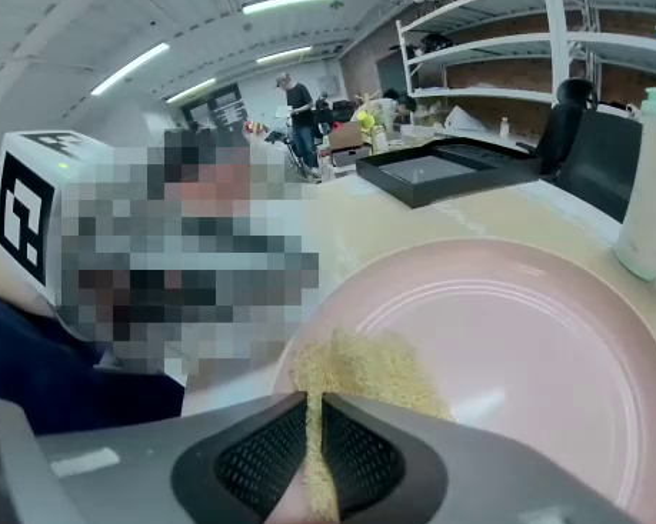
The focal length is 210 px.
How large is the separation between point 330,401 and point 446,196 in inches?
12.13

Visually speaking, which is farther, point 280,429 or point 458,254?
point 458,254

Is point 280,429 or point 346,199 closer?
point 280,429

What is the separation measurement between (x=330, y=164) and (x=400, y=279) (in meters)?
1.07

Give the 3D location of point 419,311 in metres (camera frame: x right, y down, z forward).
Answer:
(0.067, 0.035, 0.148)

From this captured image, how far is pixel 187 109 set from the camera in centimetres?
414.3

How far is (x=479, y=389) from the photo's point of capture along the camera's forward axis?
99mm

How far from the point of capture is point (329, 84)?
15.014ft

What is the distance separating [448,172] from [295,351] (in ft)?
1.37

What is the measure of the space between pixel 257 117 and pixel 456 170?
5533mm

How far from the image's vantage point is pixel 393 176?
31.4 cm

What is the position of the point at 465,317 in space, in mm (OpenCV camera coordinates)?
(98, 37, 136)

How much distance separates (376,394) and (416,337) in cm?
4.9

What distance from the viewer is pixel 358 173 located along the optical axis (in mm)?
453

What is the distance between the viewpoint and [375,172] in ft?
1.22

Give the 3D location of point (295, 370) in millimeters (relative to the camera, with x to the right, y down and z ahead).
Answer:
(-20, 65, 119)

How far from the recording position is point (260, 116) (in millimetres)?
4480

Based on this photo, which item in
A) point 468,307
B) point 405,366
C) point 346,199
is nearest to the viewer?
point 405,366

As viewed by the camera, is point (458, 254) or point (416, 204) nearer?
point (458, 254)

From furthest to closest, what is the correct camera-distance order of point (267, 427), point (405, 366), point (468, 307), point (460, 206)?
point (460, 206), point (468, 307), point (405, 366), point (267, 427)

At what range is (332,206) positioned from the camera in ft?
1.16

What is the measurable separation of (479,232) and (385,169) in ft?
0.91

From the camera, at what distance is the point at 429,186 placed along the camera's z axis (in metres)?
0.28
